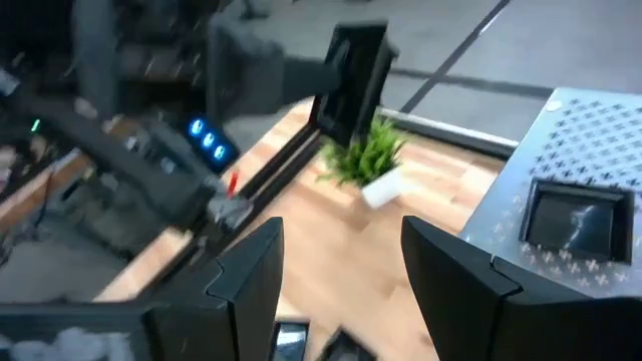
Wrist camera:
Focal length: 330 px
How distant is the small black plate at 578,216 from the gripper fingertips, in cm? 22.6
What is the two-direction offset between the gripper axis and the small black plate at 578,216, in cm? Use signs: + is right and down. [18.2, 5.6]
